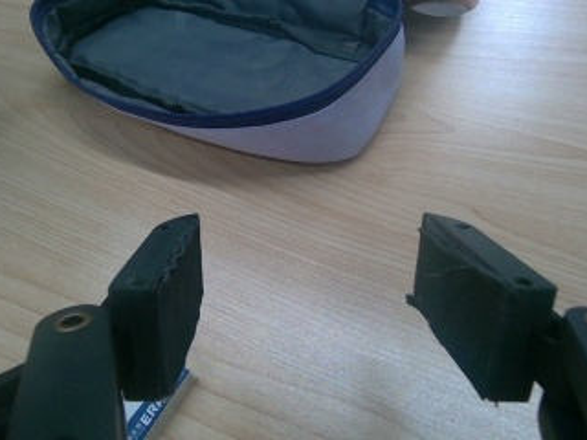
If I'm looking through this camera, how far away is the spot at pixel (35, 90)? [centimeters] Just the number.
Answer:
25.8
If I'm looking through this camera, how far away is the spot at pixel (296, 263)? [centimeters] Just the number.
Answer:
17.4
If I'm looking through this camera, how far away is the spot at pixel (232, 398)? [centimeters] Just the number.
Answer:
14.4
